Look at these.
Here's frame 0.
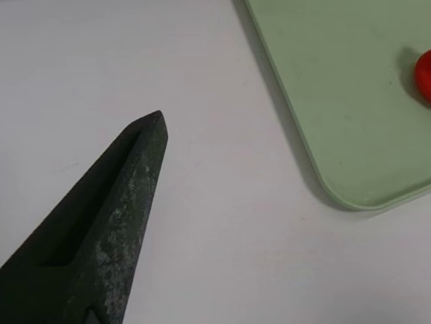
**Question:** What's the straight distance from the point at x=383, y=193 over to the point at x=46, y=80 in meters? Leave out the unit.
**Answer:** 0.240

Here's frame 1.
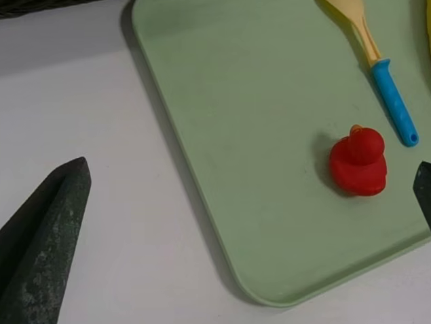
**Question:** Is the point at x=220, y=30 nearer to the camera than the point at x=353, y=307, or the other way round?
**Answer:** point at x=353, y=307

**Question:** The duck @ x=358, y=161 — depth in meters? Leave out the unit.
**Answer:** 0.325

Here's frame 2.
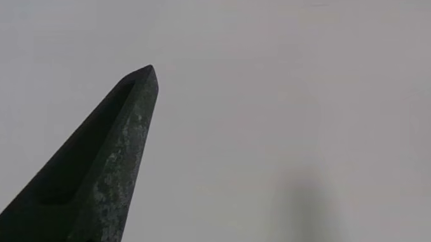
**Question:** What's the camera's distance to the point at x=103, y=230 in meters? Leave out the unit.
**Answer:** 0.086

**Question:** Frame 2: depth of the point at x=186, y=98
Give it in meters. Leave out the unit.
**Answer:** 0.245

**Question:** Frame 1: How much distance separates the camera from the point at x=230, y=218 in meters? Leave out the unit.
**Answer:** 0.315

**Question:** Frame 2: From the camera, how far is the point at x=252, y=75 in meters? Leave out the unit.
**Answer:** 0.253

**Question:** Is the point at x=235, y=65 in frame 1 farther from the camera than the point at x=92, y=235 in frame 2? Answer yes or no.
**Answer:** Yes

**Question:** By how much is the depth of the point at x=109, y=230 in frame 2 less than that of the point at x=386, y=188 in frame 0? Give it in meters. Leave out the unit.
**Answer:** 0.219

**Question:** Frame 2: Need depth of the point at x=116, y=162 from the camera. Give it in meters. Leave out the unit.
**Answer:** 0.094

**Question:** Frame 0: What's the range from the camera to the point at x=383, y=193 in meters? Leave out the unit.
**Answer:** 0.307

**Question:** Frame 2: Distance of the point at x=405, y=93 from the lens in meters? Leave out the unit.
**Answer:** 0.231

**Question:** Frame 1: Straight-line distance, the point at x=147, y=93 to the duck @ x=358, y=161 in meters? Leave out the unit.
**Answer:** 0.166

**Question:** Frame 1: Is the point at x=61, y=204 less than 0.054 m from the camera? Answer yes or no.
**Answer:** No

